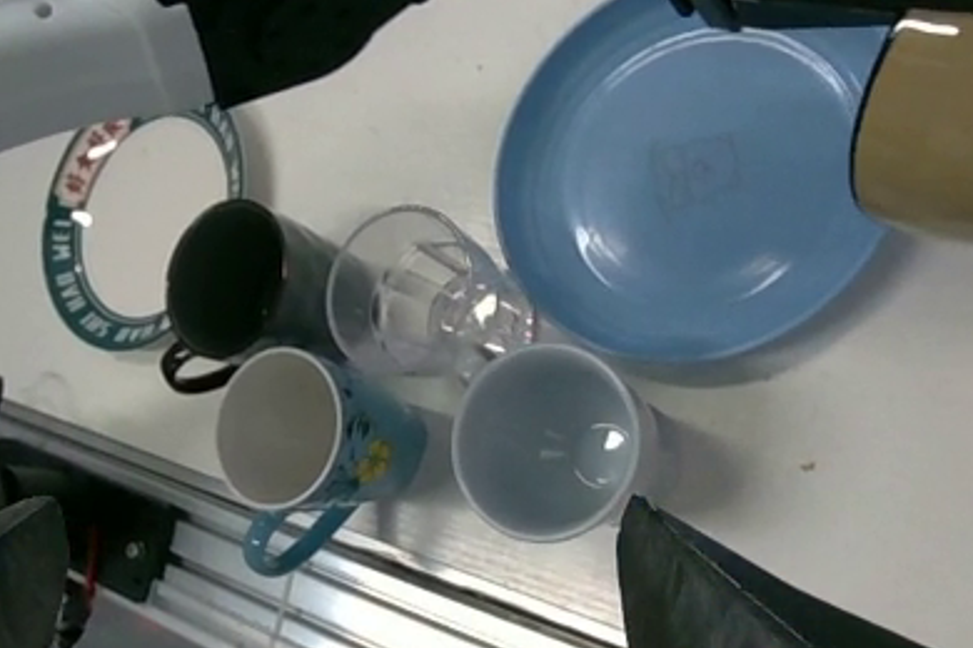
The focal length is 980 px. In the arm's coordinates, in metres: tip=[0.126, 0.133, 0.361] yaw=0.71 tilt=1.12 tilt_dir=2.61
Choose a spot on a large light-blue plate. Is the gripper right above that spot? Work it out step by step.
Large light-blue plate: at (682, 223)
Going straight down, the gripper lands at: (811, 542)
Offset right in the picture ≈ -0.050 m
Offset up in the picture ≈ 0.158 m
Picture right, in the arm's axes = (cos(yaw), sin(yaw)) = (cos(0.71), sin(0.71)) = (0.758, 0.652)
Picture up, in the arm's axes = (-sin(yaw), cos(yaw)) = (-0.652, 0.758)
Move = offset right × picture right + offset up × picture up = -0.050 × (0.758, 0.652) + 0.158 × (-0.652, 0.758) = (-0.141, 0.087) m
Target = tip + move = (0.126, 0.133) + (-0.141, 0.087) = (-0.015, 0.220) m
Length of the move = √((-0.141)² + 0.087²) = 0.166 m
Lined up (within 0.02 m)? 0.166 ≥ 0.02, so no
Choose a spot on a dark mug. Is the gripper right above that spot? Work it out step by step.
Dark mug: at (248, 272)
Going straight down, the gripper lands at: (811, 542)
Offset right in the picture ≈ -0.291 m
Offset up in the picture ≈ 0.160 m
Picture right, in the arm's axes = (cos(yaw), sin(yaw)) = (cos(0.71), sin(0.71)) = (0.758, 0.652)
Picture up, in the arm's axes = (-sin(yaw), cos(yaw)) = (-0.652, 0.758)
Move = offset right × picture right + offset up × picture up = -0.291 × (0.758, 0.652) + 0.160 × (-0.652, 0.758) = (-0.325, -0.068) m
Target = tip + move = (0.126, 0.133) + (-0.325, -0.068) = (-0.199, 0.065) m
Length of the move = √((-0.325)² + (-0.068)²) = 0.332 m
Lined up (within 0.02 m)? 0.332 ≥ 0.02, so no
